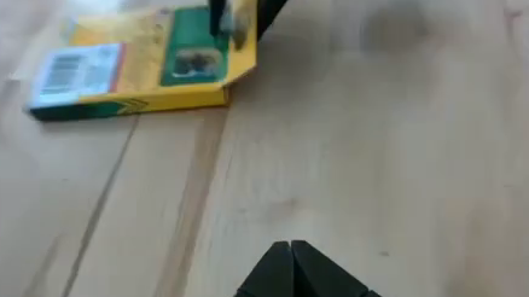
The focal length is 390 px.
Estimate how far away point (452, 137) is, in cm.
16.2
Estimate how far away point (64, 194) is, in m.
0.168
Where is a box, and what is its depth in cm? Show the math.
Position in the image: (140, 63)
Opposite edges: (41, 67), (256, 46)
Span in pixels = √((256 − 41)² + (67 − 46)²) = 216 px
Actual span ≈ 11.0 cm
Depth = focal length × actual span / span in pixels = 390 × 11.0 / 216 = 19.9 cm
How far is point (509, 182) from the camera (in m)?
0.148
